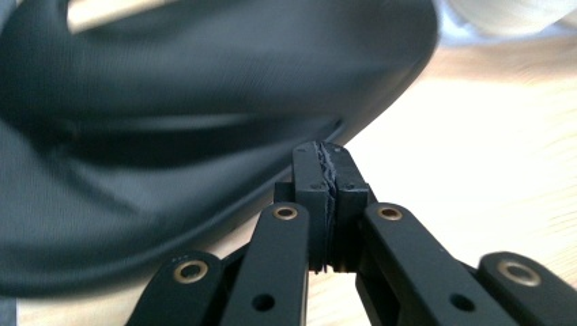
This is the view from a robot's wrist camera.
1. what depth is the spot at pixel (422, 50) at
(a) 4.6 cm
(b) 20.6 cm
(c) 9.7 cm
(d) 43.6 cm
b
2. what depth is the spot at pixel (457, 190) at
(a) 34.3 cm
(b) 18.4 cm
b
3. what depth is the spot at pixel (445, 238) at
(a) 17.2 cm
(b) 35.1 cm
a
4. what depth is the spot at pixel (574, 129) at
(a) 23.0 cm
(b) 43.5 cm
a
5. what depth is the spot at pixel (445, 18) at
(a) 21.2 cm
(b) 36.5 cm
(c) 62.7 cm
a
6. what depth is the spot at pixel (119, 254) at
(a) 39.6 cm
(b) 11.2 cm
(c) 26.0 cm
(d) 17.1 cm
b
